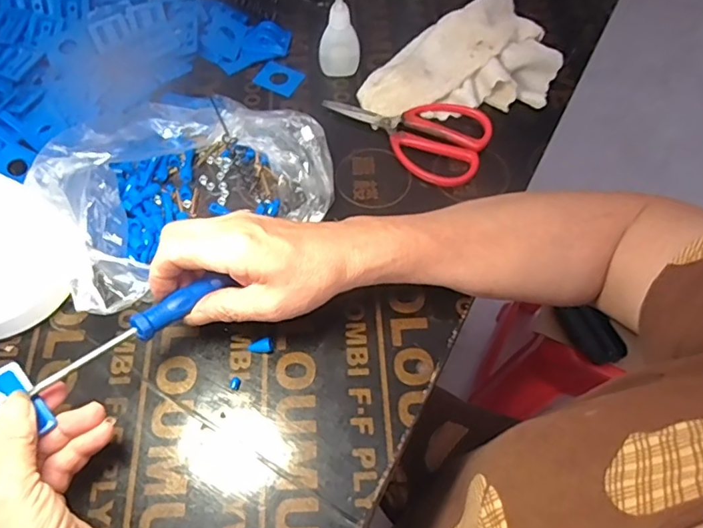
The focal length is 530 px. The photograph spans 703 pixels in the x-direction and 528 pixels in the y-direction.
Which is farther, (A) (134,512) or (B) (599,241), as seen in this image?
(B) (599,241)

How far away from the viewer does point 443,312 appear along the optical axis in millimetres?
394

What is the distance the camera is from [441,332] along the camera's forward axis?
15.15 inches

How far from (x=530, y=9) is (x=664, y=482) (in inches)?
19.62

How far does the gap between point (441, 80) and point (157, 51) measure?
266 millimetres

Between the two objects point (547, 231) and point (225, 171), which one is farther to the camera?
point (225, 171)

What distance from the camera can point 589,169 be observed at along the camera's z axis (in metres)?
1.59

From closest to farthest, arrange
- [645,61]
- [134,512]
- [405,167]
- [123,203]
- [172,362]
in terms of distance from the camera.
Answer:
[134,512], [172,362], [123,203], [405,167], [645,61]

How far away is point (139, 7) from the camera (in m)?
0.53

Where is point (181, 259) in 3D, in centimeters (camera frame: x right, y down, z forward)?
(-10.2, -0.2, 31.8)

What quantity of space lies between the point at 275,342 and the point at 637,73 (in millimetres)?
1715

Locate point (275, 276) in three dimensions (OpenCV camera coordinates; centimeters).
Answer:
(-4.6, 0.8, 32.2)

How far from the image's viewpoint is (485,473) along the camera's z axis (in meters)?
0.31

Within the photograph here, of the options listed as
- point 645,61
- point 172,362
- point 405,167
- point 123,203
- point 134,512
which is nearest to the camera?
point 134,512

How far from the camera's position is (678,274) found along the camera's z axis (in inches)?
12.72

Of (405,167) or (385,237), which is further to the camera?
(405,167)

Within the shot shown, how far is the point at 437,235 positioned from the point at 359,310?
0.08m

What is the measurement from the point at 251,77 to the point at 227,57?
1.37 inches

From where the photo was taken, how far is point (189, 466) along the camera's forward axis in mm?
331

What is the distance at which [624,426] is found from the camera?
264 millimetres

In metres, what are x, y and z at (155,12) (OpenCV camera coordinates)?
(-0.192, -0.244, 0.529)

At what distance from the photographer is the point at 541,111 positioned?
0.49m

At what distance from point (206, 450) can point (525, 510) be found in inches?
7.69
